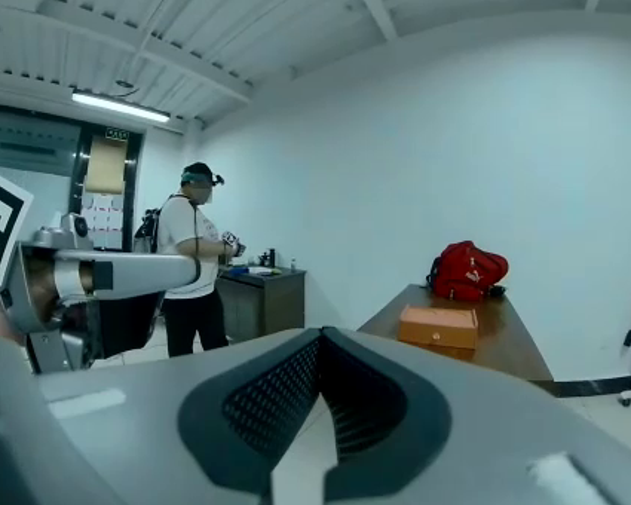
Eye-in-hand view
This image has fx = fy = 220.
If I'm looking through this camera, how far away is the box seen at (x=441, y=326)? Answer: 0.62 m
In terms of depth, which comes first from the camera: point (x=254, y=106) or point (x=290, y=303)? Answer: Point (x=290, y=303)
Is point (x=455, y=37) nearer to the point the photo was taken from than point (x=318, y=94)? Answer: Yes
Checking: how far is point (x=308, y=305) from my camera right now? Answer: 1.96 m
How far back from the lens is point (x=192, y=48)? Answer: 1.50 m
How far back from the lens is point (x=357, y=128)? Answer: 1.57 m
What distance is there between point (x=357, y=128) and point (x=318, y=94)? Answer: 0.59 m
